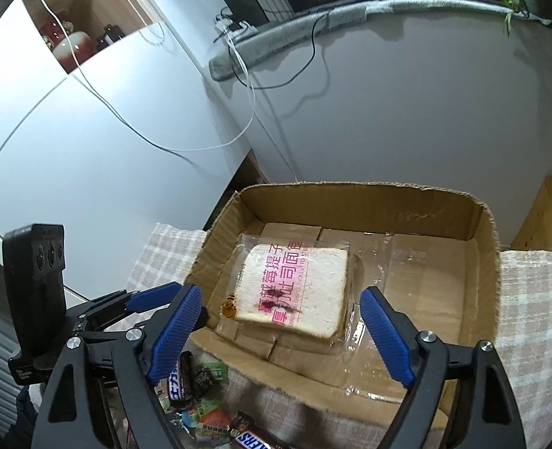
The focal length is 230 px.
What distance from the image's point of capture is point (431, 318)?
149 millimetres

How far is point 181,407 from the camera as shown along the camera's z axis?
18.2 cm

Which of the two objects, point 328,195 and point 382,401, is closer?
point 382,401

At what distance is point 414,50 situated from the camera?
0.997ft

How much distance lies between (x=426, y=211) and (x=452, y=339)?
114mm

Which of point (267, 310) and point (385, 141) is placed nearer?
point (267, 310)

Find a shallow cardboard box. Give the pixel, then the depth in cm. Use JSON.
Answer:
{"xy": [352, 198], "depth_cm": 20.6}

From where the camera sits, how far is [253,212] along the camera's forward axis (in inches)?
11.29

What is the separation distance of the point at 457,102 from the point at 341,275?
0.495 m

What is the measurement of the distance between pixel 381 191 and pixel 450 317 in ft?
0.417

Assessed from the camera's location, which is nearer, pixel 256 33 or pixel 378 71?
pixel 378 71

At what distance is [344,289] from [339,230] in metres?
0.084

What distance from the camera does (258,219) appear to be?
295 mm

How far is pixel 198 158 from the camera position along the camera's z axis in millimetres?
570

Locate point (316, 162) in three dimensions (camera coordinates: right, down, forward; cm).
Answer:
(12.5, -19.1, 68.6)

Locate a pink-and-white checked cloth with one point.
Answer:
[533,308]

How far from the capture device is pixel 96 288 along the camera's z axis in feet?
1.158

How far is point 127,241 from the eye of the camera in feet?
1.379

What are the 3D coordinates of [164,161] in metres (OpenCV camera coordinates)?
(-0.263, -0.148, 0.486)
